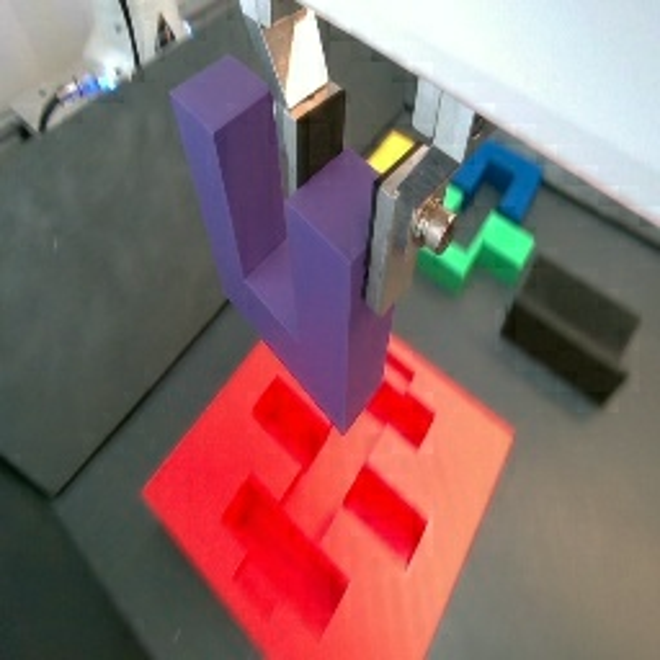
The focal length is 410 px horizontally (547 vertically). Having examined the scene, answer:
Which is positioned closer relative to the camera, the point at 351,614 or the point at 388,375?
the point at 351,614

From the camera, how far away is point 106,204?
405mm

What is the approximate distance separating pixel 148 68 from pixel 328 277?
38.9 centimetres

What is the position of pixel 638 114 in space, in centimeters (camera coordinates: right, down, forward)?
(4.5, -2.4, 5.8)

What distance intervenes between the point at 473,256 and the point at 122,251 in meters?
0.40

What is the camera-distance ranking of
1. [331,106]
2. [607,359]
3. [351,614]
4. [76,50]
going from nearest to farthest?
1. [331,106]
2. [351,614]
3. [607,359]
4. [76,50]

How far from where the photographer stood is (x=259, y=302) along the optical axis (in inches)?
8.25

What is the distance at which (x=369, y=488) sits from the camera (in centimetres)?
37.1

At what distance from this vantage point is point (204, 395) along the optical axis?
17.10 inches

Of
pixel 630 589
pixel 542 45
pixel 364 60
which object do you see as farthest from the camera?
pixel 364 60

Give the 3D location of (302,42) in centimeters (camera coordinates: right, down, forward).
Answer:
(-0.6, -6.8, 12.5)

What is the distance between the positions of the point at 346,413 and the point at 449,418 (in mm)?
202

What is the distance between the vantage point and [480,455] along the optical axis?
1.145 ft

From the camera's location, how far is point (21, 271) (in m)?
0.36

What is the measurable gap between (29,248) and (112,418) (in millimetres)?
142

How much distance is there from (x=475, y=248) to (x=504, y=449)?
21.1 cm

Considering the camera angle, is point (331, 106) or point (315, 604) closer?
point (331, 106)

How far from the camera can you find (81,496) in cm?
38.4

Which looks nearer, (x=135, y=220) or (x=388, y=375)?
(x=388, y=375)

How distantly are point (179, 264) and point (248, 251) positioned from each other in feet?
0.91

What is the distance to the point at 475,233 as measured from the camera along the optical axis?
0.55 meters

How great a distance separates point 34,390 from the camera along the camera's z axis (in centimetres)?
36.9

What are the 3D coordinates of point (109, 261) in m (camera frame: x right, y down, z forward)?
(-0.216, -0.054, 0.407)
